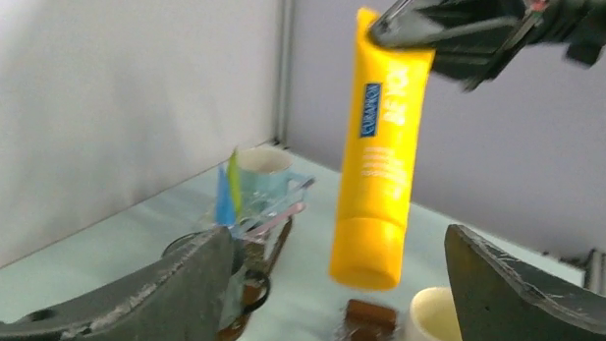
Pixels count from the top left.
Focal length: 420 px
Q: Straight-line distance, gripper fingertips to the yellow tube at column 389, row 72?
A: Straight-line range from the fingertips to the yellow tube at column 389, row 72: 0.097m.
